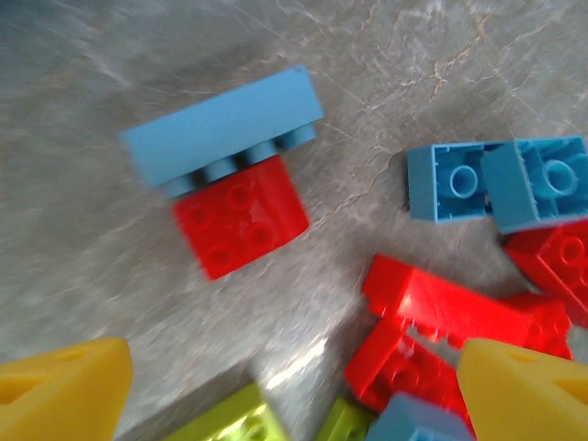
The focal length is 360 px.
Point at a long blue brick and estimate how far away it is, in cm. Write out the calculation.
Location: (272, 110)
Endpoints: (138, 167), (317, 99)
Size in the image = √((317 - 138)² + (167 - 99)²) = 191 px
Real size ≈ 6.3 cm
Depth = focal length × real size / size in the image = 360 × 6.3 / 191 = 11.9 cm
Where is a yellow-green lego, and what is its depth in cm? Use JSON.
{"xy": [242, 418], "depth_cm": 13.9}
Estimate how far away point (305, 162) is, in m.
0.156
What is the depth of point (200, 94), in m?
0.144
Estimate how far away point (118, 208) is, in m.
0.141
